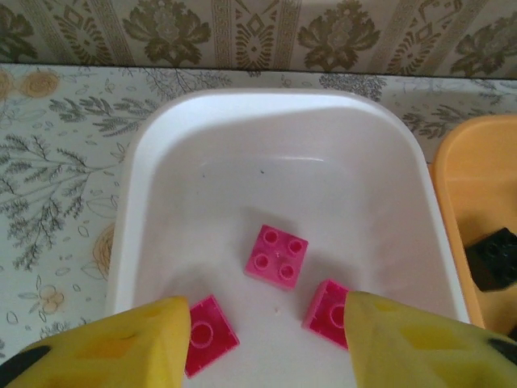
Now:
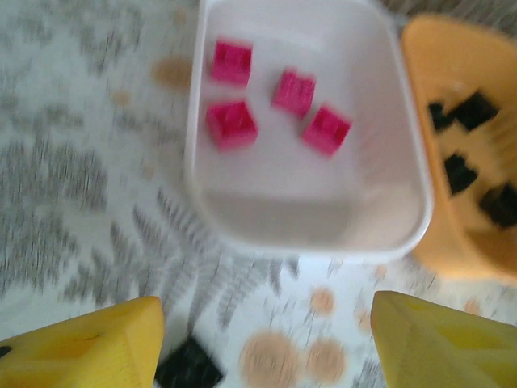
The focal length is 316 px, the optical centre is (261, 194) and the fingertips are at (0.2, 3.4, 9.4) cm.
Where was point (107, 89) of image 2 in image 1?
[38, 288]
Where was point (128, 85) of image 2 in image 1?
[64, 277]
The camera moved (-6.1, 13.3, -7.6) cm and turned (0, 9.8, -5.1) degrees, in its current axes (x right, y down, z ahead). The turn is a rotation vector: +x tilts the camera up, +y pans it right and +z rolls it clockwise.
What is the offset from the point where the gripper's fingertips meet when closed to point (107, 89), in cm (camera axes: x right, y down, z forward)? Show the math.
Same point in image 1: (38, 288)
Lens distortion: small
Corrected for the turn = (38, 288) rotated by (0, -9.8, 5.1) degrees = (-64, 277)
Shift in y = 277 - 89 = 188 px
Pixels from centre = 277 - 194 = 83 px
Depth = (focal length × move down - pixels from centre × move ahead) / shift = (316 × 13.3 - 83 × (-7.6)) / 188 = (4202.8 - (-630.8)) / 188 = 4833.6 / 188 = 25.7 cm
Right of the camera ≈ -12.6 cm
Down from the camera ≈ -8.7 cm
Offset = (right, down, depth) - fingertips = (-12.6, -8.7, 25.7) - (0.2, 3.4, 9.4) = (-12.8, -12.1, 16.3) cm
Would the fingertips close on that exact spot? no
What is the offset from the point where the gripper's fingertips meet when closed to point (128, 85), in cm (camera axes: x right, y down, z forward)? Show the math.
Same point in image 1: (64, 277)
Lens distortion: small
Corrected for the turn = (64, 277) rotated by (0, -9.8, 5.1) degrees = (-29, 266)
Shift in y = 266 - 85 = 181 px
Pixels from centre = 266 - 194 = 72 px
Depth = (focal length × move down - pixels from centre × move ahead) / shift = (316 × 13.3 - 72 × (-7.6)) / 181 = (4202.8 - (-547.2)) / 181 = 4750 / 181 = 26.2 cm
Right of the camera = (x - centre x) × depth / focal length = (128 - 261) × 26.2 / 316 = -11.0 cm
Down from the camera = (y - centre y) × depth / focal length = (85 - 194) × 26.2 / 316 = -9.0 cm
Offset = (right, down, depth) - fingertips = (-11.0, -9.0, 26.2) - (0.2, 3.4, 9.4) = (-11.2, -12.4, 16.8) cm
Would the fingertips close on that exact spot? no
